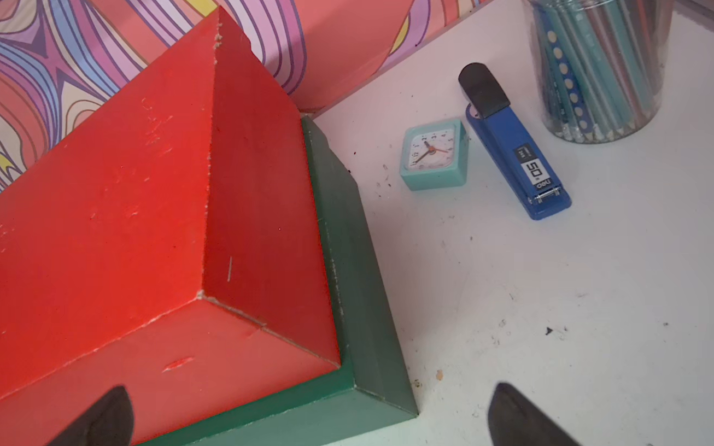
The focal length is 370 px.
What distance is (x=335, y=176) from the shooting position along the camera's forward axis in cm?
36.1

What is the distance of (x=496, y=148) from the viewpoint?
371 millimetres

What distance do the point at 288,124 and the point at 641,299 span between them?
29.1cm

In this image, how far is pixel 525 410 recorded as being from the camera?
0.089m

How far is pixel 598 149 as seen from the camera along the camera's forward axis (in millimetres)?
349

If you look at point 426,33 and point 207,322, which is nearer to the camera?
point 207,322

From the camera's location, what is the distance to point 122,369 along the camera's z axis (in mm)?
176

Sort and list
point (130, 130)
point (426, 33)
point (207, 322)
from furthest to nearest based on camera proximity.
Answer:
point (426, 33) → point (130, 130) → point (207, 322)

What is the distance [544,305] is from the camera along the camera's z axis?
0.312 metres

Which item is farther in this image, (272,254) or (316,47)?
(316,47)

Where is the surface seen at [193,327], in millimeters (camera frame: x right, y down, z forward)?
(-73, 43, 158)

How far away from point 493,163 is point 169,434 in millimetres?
362

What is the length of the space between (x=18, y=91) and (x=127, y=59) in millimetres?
171

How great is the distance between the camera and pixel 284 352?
19.5 cm

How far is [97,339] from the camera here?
6.29 inches

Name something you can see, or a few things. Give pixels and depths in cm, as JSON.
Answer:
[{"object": "blue stapler", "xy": [511, 151], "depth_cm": 33.6}, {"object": "small teal clock", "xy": [433, 154], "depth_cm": 39.6}]

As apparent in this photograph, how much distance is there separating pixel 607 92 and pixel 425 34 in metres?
0.298

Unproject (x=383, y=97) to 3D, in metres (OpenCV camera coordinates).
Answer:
(0.034, -0.165, 0.510)
